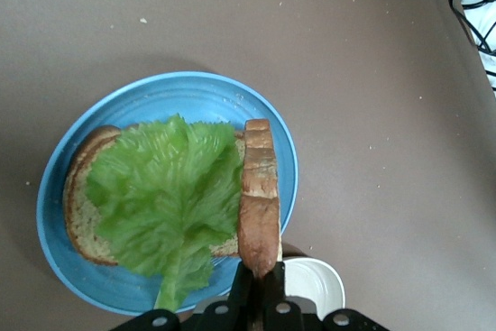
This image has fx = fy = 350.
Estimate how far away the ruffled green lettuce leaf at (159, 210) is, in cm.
24.7
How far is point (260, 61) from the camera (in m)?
0.30
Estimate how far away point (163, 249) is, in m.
0.24
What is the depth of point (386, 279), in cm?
50.5
